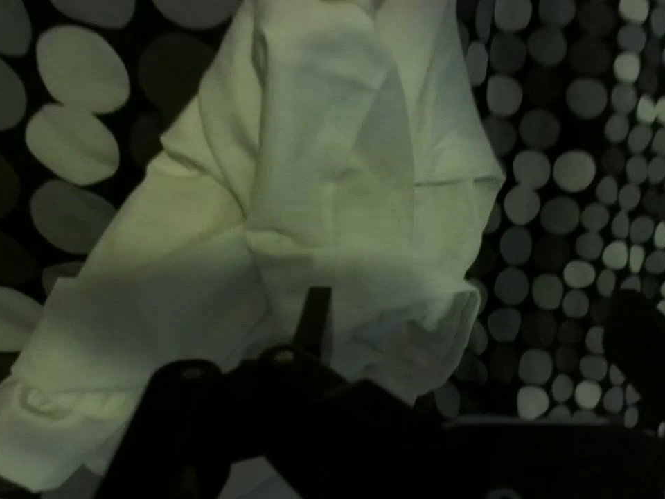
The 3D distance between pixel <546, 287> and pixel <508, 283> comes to 1.3 in.
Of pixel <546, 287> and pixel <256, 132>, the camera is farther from pixel <546, 287>.
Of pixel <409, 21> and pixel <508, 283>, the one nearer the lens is pixel <409, 21>.
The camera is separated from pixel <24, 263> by 10.7 in.
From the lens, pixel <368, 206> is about 11.2 in away.
